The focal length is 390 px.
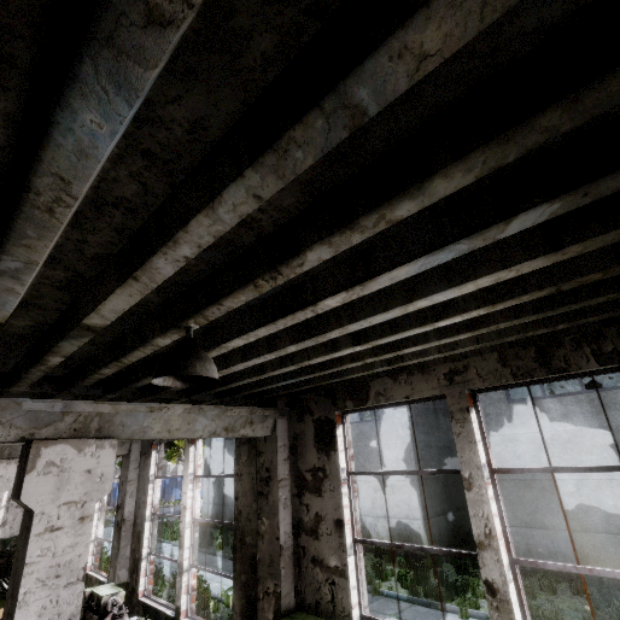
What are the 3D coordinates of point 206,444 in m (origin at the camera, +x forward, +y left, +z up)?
(26.83, 7.00, -9.02)

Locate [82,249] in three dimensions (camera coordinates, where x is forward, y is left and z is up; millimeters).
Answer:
(1960, 1169, 319)

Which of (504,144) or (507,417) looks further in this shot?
(507,417)

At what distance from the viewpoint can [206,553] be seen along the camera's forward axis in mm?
17892

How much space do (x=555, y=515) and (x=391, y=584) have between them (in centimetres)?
524

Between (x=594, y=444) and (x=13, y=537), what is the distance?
22621 millimetres

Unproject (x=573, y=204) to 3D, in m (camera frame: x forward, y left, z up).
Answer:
(1.56, -1.08, 0.44)

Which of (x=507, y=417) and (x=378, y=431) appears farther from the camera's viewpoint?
(x=378, y=431)

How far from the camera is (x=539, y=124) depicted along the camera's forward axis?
3.74ft

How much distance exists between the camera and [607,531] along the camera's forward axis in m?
11.0

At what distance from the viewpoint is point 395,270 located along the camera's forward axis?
6.76 feet

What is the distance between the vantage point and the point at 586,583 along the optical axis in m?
11.1

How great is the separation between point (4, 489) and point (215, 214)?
9.97 m

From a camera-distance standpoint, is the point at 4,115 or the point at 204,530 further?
the point at 204,530

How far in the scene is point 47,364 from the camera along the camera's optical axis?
3452 millimetres

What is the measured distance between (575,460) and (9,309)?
14184 mm

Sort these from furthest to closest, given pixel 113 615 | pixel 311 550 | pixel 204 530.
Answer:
pixel 204 530, pixel 113 615, pixel 311 550

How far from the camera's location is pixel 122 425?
4684 millimetres

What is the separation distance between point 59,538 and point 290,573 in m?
3.08

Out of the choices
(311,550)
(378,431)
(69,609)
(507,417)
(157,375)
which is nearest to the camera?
(157,375)

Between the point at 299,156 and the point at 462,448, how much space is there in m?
3.96

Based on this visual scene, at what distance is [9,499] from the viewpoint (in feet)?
57.6

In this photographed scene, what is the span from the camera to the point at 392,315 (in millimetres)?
2764
